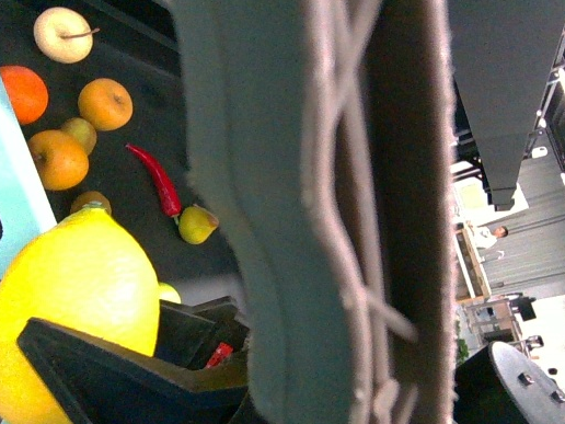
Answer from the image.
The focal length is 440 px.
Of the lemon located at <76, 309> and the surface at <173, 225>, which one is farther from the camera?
the surface at <173, 225>
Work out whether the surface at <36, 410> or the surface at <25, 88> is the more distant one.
the surface at <25, 88>
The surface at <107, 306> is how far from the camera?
~14.6 centimeters
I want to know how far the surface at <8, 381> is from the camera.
~14.0 centimeters
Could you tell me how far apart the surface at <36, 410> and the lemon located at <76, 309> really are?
~3.7 centimeters
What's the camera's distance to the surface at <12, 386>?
~14.0 centimeters
